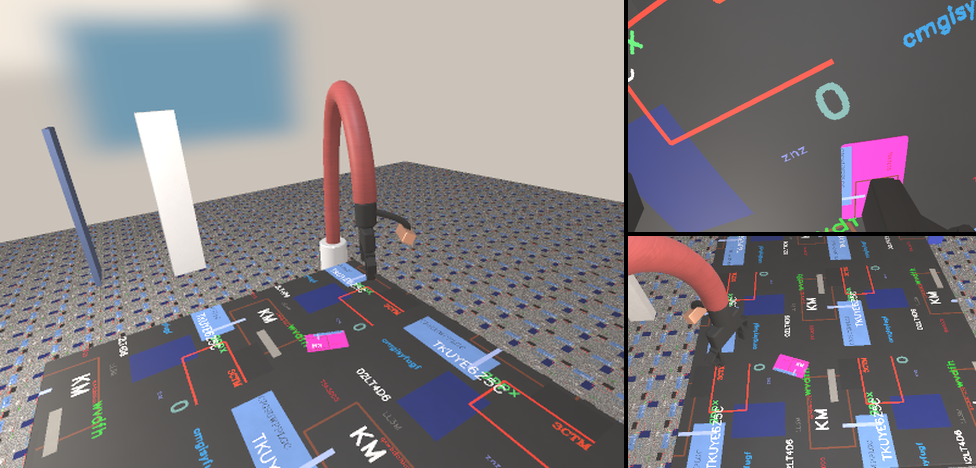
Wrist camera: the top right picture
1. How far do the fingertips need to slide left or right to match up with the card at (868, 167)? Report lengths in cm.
8.0 right
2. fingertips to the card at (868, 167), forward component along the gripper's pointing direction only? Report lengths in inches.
4.5
